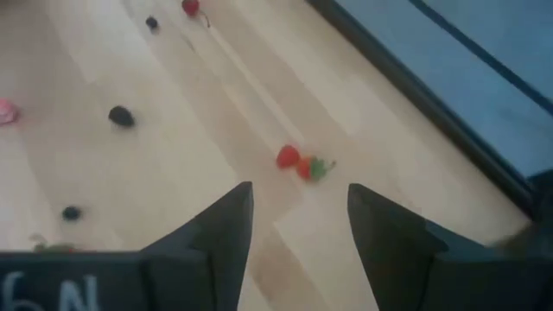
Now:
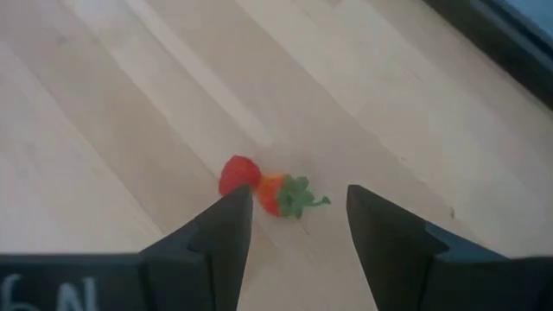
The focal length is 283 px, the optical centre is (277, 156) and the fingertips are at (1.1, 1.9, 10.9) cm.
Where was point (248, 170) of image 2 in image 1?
[293, 152]
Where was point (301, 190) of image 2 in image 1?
[321, 166]
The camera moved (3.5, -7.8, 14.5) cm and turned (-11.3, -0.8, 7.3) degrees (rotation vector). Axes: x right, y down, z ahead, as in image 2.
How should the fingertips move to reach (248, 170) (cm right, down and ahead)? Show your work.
Match in image 1: (293, 152)
Lens distortion: small
With the camera's turn undone = (293, 152) rotated by (11.3, 0.8, -7.3) degrees = (293, 93)
Parallax in y = 93 - 170 = -77 px
Pixels from centre = 93 - 156 = -63 px
Depth = (focal length · move down - pixels from centre · move ahead) / parallax = (283 · (-7.8) - (-63) · 14.5) / (-77) = (-2207.4 - (-913.5)) / (-77) = -1293.9 / (-77) = 16.8 cm
Right of the camera = (x - centre x) · depth / focal length = (248 - 277) · 16.8 / 283 = -1.7 cm
Down from the camera = (y - centre y) · depth / focal length = (170 - 156) · 16.8 / 283 = 0.8 cm
From the fingertips = (right, down, depth) - fingertips = (-1.7, 0.8, 16.8) - (1.1, 1.9, 10.9) = (-2.8, -1.1, 5.9) cm
Between the fingers? no
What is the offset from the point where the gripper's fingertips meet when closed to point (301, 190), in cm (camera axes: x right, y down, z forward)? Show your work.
Match in image 1: (321, 166)
Lens distortion: small
With the camera's turn undone = (321, 166) rotated by (11.3, 0.8, -7.3) degrees = (323, 104)
Parallax in y = 104 - 190 = -86 px
Pixels from centre = 104 - 156 = -52 px
Depth = (focal length · move down - pixels from centre · move ahead) / parallax = (283 · (-7.8) - (-52) · 14.5) / (-86) = (-2207.4 - (-754)) / (-86) = -1453.4 / (-86) = 16.9 cm
Right of the camera = (x - centre x) · depth / focal length = (301 - 277) · 16.9 / 283 = 1.4 cm
Down from the camera = (y - centre y) · depth / focal length = (190 - 156) · 16.9 / 283 = 2.0 cm
From the fingertips = (right, down, depth) - fingertips = (1.4, 2.0, 16.9) - (1.1, 1.9, 10.9) = (0.3, 0.1, 6.0) cm
Between the fingers? no
